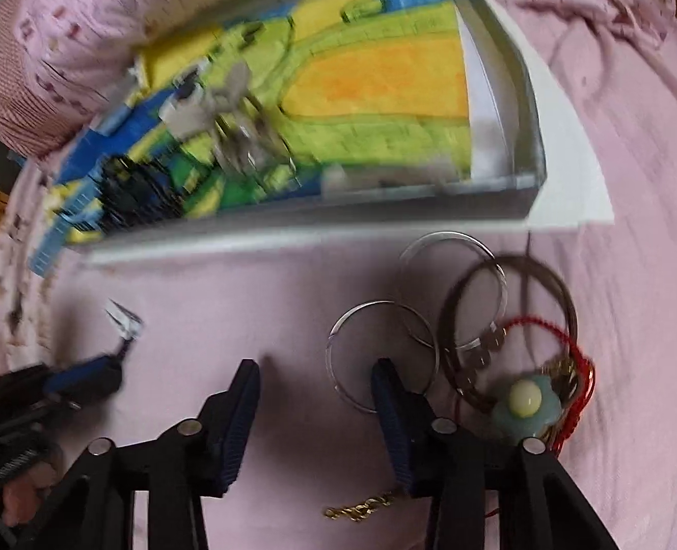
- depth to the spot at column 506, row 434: 8 centimeters
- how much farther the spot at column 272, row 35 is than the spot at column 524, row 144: 11 centimeters
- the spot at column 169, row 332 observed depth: 15 centimeters
